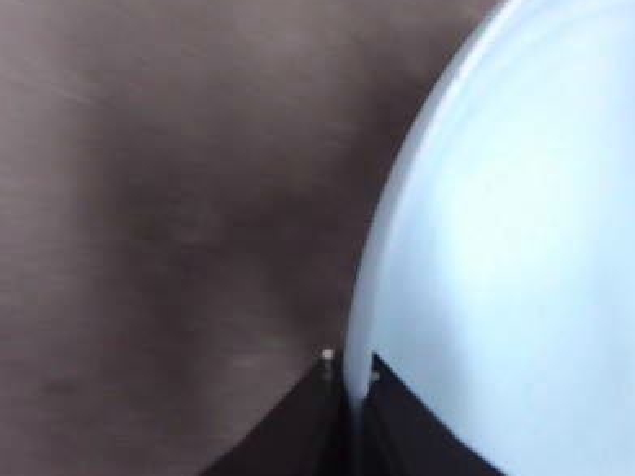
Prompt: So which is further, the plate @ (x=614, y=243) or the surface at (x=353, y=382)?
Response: It's the plate @ (x=614, y=243).

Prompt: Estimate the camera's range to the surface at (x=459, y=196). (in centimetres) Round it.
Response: It's about 16 centimeters away.

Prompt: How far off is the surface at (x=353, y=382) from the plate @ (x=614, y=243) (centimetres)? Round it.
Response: approx 10 centimeters

